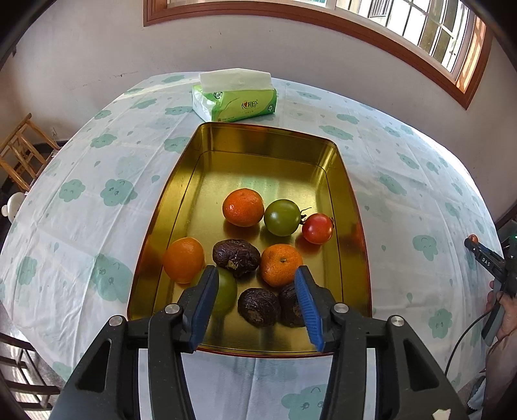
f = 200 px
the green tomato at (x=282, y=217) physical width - 4cm.
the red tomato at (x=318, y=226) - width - 3cm.
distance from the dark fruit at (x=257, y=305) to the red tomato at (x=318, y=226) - 10cm.
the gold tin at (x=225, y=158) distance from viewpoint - 26cm.
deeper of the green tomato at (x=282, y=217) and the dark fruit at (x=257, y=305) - The green tomato.
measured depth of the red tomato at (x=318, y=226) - 19cm.
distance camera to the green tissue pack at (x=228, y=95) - 27cm.
